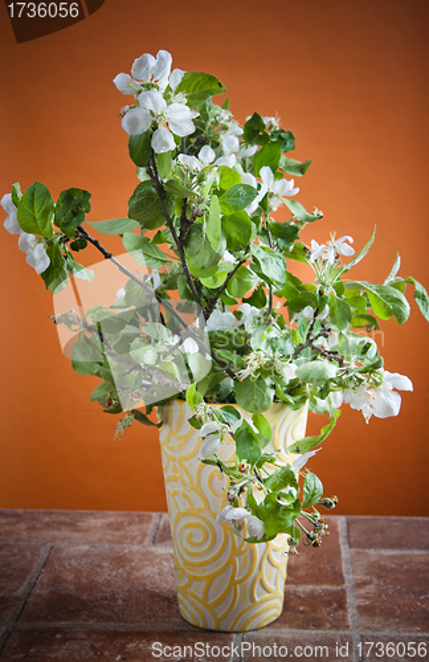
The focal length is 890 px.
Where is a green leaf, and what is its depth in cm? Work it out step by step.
Pixel: (36, 211)
Opposite edges: (35, 182), (39, 235)
Apparent span = √((39 − 35)² + (235 − 182)²) = 53 px
True span ≈ 3.7 cm
Depth = focal length × true span / apparent span = 890 × 3.7 / 53 = 62.1 cm
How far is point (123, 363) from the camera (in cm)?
71.7
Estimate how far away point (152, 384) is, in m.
0.728
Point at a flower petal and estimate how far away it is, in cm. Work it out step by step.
Pixel: (162, 68)
Opposite edges: (160, 89), (163, 50)
Apparent span = √((163 − 160)² + (89 − 50)²) = 39 px
True span ≈ 2.5 cm
Depth = focal length × true span / apparent span = 890 × 2.5 / 39 = 57.1 cm
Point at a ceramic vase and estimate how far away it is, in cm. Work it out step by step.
Pixel: (212, 546)
Opposite edges: (186, 403), (233, 630)
Apparent span = √((233 − 186)² + (630 − 403)²) = 232 px
True span ≈ 19.9 cm
Depth = focal length × true span / apparent span = 890 × 19.9 / 232 = 76.3 cm
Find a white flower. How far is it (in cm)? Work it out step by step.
Pixel: (162, 118)
Opposite edges: (127, 111), (193, 130)
Apparent span = √((193 − 127)² + (130 − 111)²) = 69 px
True span ≈ 4.4 cm
Depth = focal length × true span / apparent span = 890 × 4.4 / 69 = 56.8 cm
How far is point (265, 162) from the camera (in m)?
0.730
